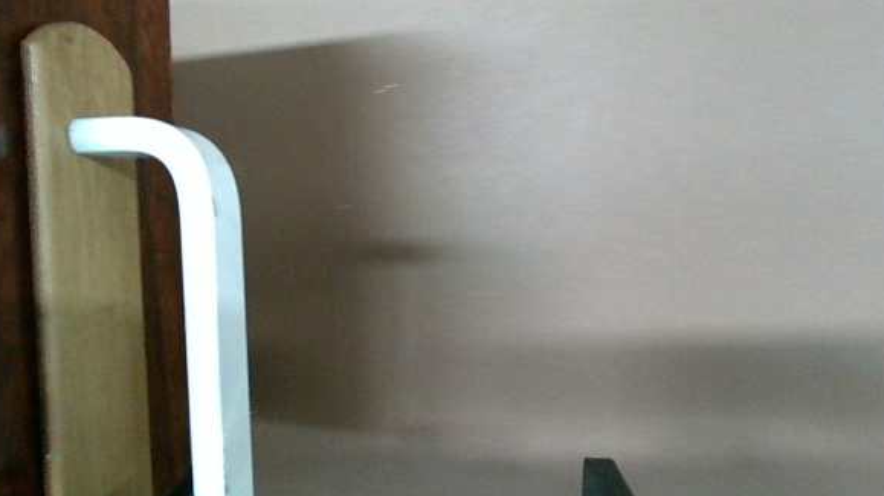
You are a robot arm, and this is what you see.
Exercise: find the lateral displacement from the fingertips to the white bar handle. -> Left by 0.039 meters
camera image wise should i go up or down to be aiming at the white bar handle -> Up
